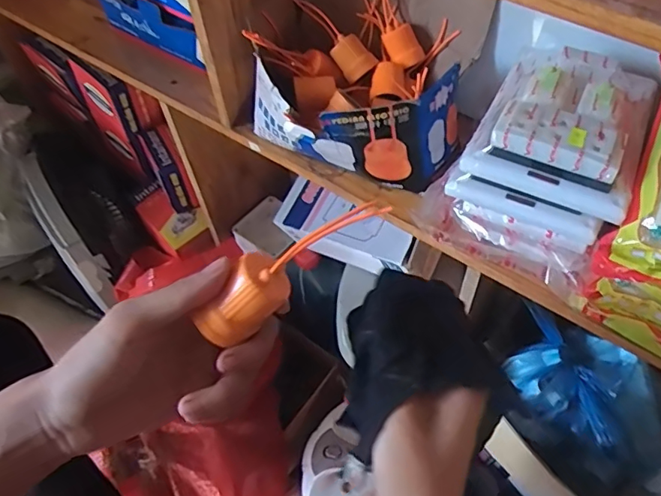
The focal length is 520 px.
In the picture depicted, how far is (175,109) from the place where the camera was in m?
0.76

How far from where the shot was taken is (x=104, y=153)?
1.20 meters

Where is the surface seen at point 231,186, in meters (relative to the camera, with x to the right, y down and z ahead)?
(-0.174, -0.117, 0.973)

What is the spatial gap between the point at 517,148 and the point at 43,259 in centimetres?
124.4

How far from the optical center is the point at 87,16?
89.3cm

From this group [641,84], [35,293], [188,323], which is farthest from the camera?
[35,293]

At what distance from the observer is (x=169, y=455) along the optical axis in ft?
2.81

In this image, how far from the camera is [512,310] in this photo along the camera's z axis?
0.77 m

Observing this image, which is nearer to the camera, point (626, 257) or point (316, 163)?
point (626, 257)

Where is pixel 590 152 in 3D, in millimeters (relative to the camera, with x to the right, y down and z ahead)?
(204, -75, 378)

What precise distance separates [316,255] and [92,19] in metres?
0.54

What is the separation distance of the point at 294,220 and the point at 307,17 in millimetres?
298

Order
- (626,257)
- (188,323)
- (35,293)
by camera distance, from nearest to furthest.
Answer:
(188,323) < (626,257) < (35,293)

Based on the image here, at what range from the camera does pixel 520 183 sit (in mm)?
425

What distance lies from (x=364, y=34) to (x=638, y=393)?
0.59 metres

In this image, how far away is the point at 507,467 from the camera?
769 mm

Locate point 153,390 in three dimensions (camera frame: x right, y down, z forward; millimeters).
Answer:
(-108, 87, 355)

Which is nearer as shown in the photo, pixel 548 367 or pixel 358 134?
pixel 358 134

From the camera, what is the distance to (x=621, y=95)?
0.42 meters

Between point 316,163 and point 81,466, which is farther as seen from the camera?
point 81,466

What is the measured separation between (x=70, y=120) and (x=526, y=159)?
103.1 cm

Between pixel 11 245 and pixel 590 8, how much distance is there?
109.0cm

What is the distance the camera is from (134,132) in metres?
1.03
